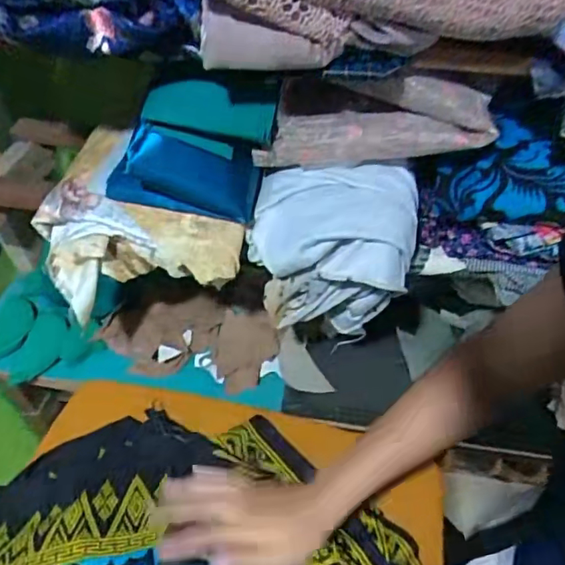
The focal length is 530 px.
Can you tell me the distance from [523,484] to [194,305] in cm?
54.2

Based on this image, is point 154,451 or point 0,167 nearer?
point 154,451

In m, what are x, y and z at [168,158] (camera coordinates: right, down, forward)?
(-0.120, -0.130, 0.560)

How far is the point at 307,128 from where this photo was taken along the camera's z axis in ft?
1.80

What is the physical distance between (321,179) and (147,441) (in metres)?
0.36

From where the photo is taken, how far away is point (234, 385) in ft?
2.61

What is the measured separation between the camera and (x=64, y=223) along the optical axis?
0.61 m

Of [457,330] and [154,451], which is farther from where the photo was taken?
[457,330]

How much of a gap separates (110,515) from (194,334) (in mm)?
350

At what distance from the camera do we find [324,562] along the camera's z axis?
1.595ft

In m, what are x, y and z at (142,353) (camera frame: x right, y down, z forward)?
(-0.216, 0.110, 0.823)

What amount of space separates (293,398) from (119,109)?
1.489ft

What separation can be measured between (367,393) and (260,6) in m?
0.55

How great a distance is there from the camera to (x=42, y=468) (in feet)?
2.01

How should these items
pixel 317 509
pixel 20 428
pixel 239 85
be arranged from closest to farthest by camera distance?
pixel 317 509 → pixel 239 85 → pixel 20 428

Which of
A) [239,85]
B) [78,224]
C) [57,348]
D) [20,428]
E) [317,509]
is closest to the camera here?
[317,509]

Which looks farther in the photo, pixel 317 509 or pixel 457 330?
pixel 457 330

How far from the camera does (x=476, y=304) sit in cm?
87.2

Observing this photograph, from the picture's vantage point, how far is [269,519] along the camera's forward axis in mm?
445

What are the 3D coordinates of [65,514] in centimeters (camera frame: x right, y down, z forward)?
(-21.6, 23.1, 53.0)

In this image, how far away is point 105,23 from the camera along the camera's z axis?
0.46 m

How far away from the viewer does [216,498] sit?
465mm

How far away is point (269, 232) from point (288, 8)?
0.755 feet
